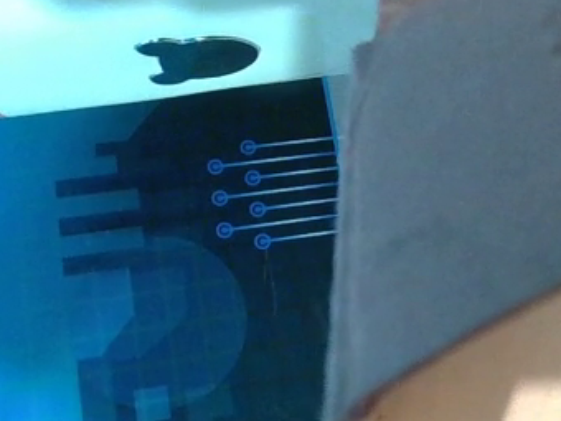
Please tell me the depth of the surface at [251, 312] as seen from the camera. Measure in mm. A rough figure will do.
694
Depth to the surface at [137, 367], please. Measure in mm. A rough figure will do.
673
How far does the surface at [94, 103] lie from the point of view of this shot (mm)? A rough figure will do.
279
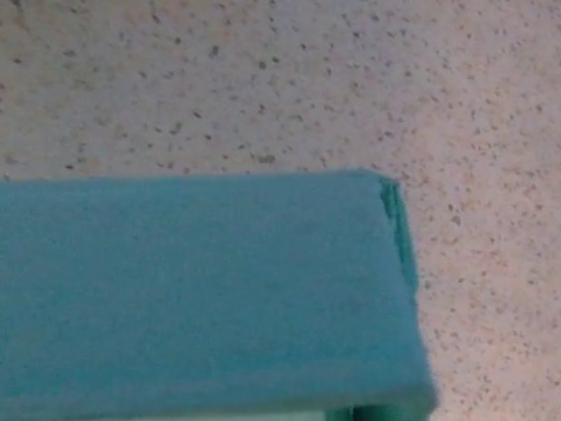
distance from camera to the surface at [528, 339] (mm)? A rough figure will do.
327
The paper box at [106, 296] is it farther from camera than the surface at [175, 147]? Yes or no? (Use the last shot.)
no
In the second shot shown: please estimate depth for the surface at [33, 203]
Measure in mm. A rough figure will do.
64
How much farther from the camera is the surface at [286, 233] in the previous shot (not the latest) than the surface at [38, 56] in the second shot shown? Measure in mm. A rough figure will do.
479
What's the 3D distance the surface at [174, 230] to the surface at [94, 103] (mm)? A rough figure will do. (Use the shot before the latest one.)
445
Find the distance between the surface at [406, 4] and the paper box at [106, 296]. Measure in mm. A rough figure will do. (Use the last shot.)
279
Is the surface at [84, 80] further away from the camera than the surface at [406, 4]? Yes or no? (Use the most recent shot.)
no
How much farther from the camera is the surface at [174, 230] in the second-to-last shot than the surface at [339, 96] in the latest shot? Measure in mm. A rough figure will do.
430
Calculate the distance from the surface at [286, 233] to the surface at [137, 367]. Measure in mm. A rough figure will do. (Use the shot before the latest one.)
210
